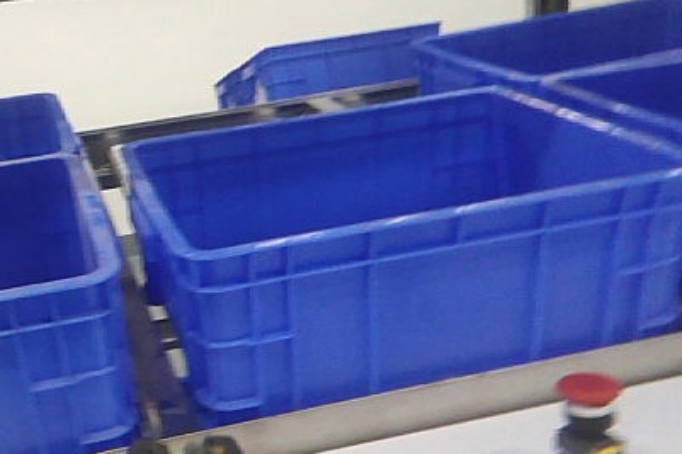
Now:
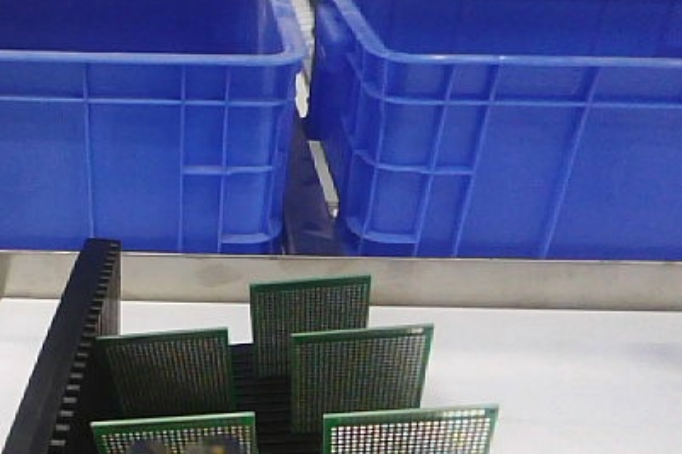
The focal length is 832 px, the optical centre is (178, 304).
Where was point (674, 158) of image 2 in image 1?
[458, 287]
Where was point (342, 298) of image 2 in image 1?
out of view
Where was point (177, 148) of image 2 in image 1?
[20, 371]
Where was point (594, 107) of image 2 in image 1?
[378, 262]
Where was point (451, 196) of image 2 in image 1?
[280, 358]
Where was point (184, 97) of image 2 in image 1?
[16, 326]
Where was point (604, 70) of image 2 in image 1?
[375, 233]
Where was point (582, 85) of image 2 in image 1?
[362, 247]
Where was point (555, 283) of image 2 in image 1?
[391, 411]
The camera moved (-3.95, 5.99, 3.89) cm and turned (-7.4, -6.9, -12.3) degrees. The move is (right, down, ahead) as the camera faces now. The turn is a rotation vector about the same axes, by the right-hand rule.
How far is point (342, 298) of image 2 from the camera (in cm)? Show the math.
In image 1: out of view, so can't triangulate
Depth by eye ≈ 42.1 cm
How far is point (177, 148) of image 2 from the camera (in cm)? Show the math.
In image 1: (20, 371)
Lens distortion: small
With the camera's turn undone = (20, 371) rotated by (7.4, 6.9, 12.3) degrees = (122, 240)
Disparity in y = 240 − 148 = 92 px
Pixels from centre = 240 − 304 = -64 px
Depth = (focal length × move down − pixels from centre × move ahead) ÷ disparity = (832 × 5.99 − (-64) × 3.89) ÷ 92 = (4983.68 − (-248.96)) ÷ 92 = 5232.64 ÷ 92 = 56.9 cm
